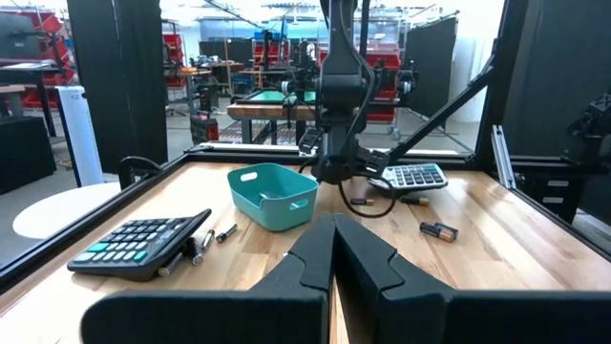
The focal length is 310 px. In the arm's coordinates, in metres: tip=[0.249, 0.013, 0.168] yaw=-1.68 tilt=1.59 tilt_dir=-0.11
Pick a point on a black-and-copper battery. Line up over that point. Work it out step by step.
Black-and-copper battery: pixel (437, 229)
Going straight down, the gripper lands: below the image
Gap right in the image: about 0.180 m
Gap up in the image: about 0.307 m
Image right, in the arm's axes = (cos(yaw), sin(yaw)) = (cos(-1.68), sin(-1.68)) = (-0.109, -0.994)
Image up, in the arm's axes = (-sin(yaw), cos(yaw)) = (0.994, -0.109)
Move = gap right * image right + gap up * image up = 0.180 * (-0.109, -0.994) + 0.307 * (0.994, -0.109) = (0.286, -0.212) m
New position = tip + move = (0.249, 0.013) + (0.286, -0.212) = (0.535, -0.199) m
Length of the move = sqrt(0.286^2 + (-0.212)^2) = 0.356 m
Lined up before the move (within 0.02 m)? 0.356 >= 0.02, so no
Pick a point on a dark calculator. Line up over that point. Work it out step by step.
Dark calculator: pixel (128, 256)
Going straight down, the gripper lands: below the image
Gap right in the image: about -0.220 m
Gap up in the image: about 0.209 m
Image right, in the arm's axes = (cos(yaw), sin(yaw)) = (cos(-1.68), sin(-1.68)) = (-0.109, -0.994)
Image up, in the arm's axes = (-sin(yaw), cos(yaw)) = (0.994, -0.109)
Move = gap right * image right + gap up * image up = -0.220 * (-0.109, -0.994) + 0.209 * (0.994, -0.109) = (0.232, 0.196) m
New position = tip + move = (0.249, 0.013) + (0.232, 0.196) = (0.481, 0.209) m
Length of the move = sqrt(0.232^2 + 0.196^2) = 0.304 m
Lined up before the move (within 0.02 m)? 0.304 >= 0.02, so no
